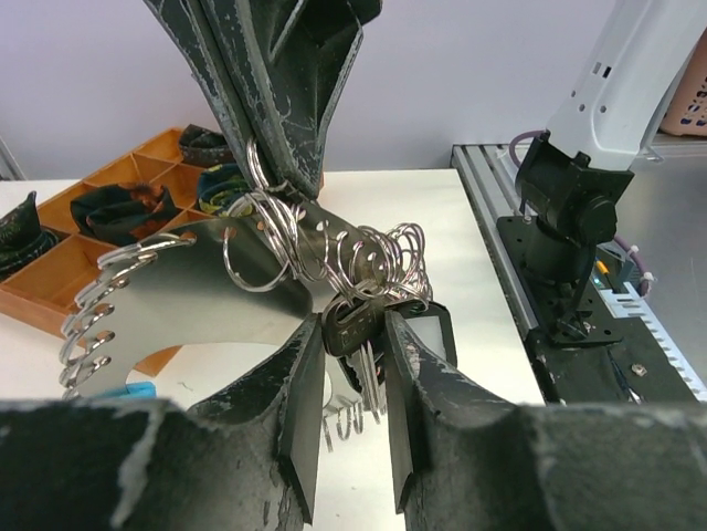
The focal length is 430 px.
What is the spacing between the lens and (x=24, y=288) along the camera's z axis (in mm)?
421

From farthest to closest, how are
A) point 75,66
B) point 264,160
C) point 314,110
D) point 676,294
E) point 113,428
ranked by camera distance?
point 75,66, point 676,294, point 314,110, point 264,160, point 113,428

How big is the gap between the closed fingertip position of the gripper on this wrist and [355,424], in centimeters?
22.1

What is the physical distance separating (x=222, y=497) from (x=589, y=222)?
1.298ft

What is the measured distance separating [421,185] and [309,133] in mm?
513

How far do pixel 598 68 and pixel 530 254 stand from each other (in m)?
0.184

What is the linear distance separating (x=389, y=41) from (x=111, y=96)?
414mm

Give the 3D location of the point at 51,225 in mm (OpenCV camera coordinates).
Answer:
(-342, -44, 472)

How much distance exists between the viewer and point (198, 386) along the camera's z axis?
0.375 metres

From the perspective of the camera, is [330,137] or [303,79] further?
[330,137]

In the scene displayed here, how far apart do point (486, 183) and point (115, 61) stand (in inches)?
21.67

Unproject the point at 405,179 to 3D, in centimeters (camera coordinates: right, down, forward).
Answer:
(6.7, -12.4, 63.3)

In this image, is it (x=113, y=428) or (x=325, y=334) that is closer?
(x=113, y=428)

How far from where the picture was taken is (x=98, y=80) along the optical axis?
612 mm

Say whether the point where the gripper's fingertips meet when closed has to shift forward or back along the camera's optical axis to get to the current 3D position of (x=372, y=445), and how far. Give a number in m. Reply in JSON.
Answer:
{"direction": "forward", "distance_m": 0.184}

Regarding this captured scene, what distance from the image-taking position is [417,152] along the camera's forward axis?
0.706 meters

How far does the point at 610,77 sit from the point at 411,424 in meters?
0.351

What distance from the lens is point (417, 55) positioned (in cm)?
60.5

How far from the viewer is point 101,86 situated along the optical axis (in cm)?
61.8

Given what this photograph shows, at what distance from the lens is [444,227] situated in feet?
1.782

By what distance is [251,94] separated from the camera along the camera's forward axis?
4.05 inches

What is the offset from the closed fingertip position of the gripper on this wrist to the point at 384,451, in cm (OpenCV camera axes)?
(2.1, 12.4, 18.0)

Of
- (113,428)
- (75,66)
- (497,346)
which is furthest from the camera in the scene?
(75,66)

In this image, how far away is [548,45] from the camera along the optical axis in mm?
603

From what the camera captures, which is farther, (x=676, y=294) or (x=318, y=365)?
(x=676, y=294)

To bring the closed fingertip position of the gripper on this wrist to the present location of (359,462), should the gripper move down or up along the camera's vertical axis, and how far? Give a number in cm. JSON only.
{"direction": "down", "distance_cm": 13.0}

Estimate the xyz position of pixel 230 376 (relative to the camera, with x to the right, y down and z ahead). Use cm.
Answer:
(-11.6, 9.9, 38.2)
